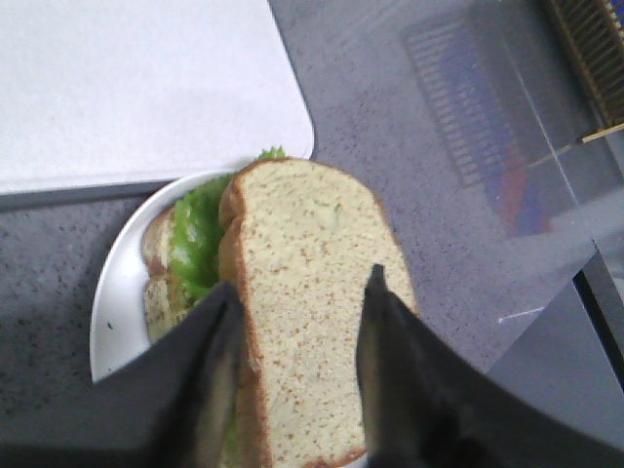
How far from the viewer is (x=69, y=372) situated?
0.20 metres

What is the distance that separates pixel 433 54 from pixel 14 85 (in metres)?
0.55

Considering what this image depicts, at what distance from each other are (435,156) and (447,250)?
117 millimetres

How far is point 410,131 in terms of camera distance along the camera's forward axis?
513 mm

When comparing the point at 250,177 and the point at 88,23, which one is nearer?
the point at 250,177

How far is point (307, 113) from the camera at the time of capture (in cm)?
37.6

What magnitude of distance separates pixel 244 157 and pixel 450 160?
326 millimetres

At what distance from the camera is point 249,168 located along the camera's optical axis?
0.760 ft

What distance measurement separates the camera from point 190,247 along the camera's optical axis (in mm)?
221

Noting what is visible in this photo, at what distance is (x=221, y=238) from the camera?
0.23 m

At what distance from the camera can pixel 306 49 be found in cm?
42.3

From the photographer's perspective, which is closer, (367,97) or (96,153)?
(96,153)

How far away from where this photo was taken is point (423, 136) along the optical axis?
532 millimetres

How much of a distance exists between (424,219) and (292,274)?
0.27 metres

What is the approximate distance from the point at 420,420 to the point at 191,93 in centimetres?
25.7

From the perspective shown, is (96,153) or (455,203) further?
(455,203)

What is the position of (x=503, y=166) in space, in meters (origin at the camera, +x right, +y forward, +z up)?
(0.272, 0.685, 0.066)

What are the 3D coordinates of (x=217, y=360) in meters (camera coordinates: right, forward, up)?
(-0.018, 0.093, -0.029)

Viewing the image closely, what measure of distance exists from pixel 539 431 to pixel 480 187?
56.0 centimetres

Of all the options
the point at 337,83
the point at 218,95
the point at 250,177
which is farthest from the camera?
the point at 337,83

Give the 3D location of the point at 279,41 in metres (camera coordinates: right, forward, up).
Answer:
(-0.027, 0.381, 0.136)

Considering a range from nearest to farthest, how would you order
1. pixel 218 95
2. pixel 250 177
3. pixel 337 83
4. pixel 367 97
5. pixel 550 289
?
pixel 250 177, pixel 218 95, pixel 337 83, pixel 367 97, pixel 550 289

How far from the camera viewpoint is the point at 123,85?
260 mm
